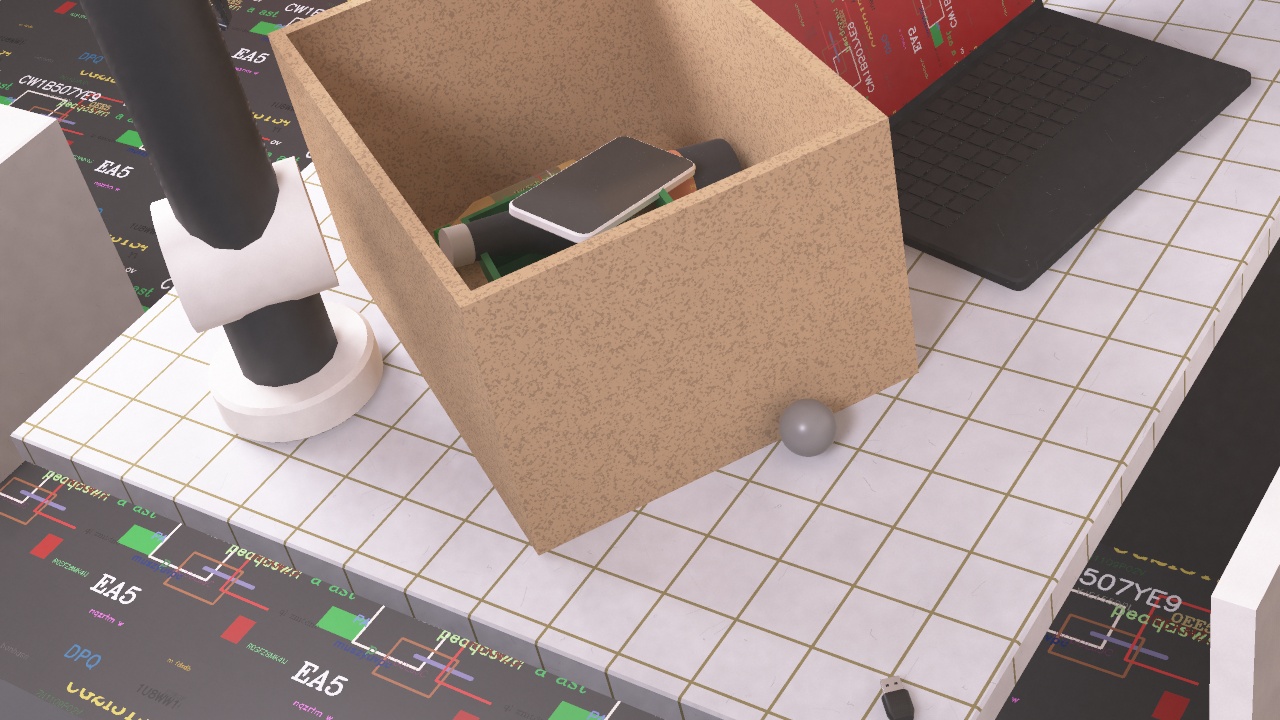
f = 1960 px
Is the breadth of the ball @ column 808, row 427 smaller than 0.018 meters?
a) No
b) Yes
a)
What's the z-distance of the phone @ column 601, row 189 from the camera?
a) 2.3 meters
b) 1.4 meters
b)
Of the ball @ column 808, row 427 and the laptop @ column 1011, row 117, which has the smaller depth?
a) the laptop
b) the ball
b)
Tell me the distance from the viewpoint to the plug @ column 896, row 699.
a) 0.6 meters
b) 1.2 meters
b)
